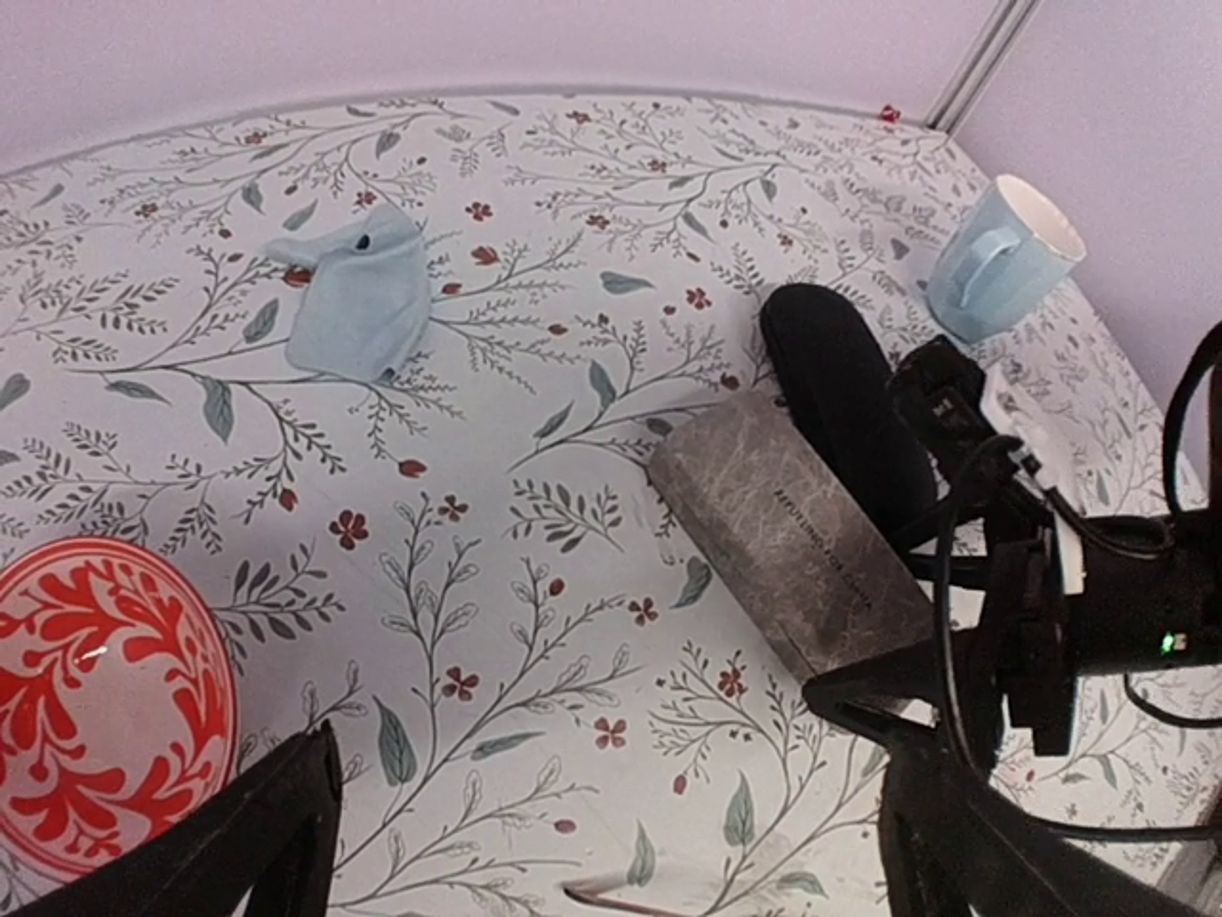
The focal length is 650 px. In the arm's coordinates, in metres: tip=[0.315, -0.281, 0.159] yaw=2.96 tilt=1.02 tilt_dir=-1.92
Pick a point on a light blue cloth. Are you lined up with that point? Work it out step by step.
Light blue cloth: at (363, 319)
Where the gripper would land, going straight down: (499, 793)
Error right in the image ≈ -0.085 m
Error up in the image ≈ 0.206 m
Image right, in the arm's axes = (cos(yaw), sin(yaw)) = (cos(2.96), sin(2.96)) = (-0.984, 0.181)
Image up, in the arm's axes = (-sin(yaw), cos(yaw)) = (-0.181, -0.984)
Move = error right × image right + error up × image up = -0.085 × (-0.984, 0.181) + 0.206 × (-0.181, -0.984) = (0.046, -0.218) m
New position = tip + move = (0.315, -0.281) + (0.046, -0.218) = (0.361, -0.499) m
Length of the move = √(0.046² + (-0.218)²) = 0.223 m
Lined up (within 0.02 m)? 0.223 ≥ 0.02, so no
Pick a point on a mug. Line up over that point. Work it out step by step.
Mug: at (1016, 247)
Where the gripper would land, going straight down: (499, 793)
Error right in the image ≈ 0.283 m
Error up in the image ≈ 0.286 m
Image right, in the arm's axes = (cos(yaw), sin(yaw)) = (cos(2.96), sin(2.96)) = (-0.984, 0.181)
Image up, in the arm's axes = (-sin(yaw), cos(yaw)) = (-0.181, -0.984)
Move = error right × image right + error up × image up = 0.283 × (-0.984, 0.181) + 0.286 × (-0.181, -0.984) = (-0.330, -0.230) m
New position = tip + move = (0.315, -0.281) + (-0.330, -0.230) = (-0.015, -0.511) m
Length of the move = √((-0.330)² + (-0.230)²) = 0.402 m
Lined up to begin with (within 0.02 m)? 0.402 ≥ 0.02, so no
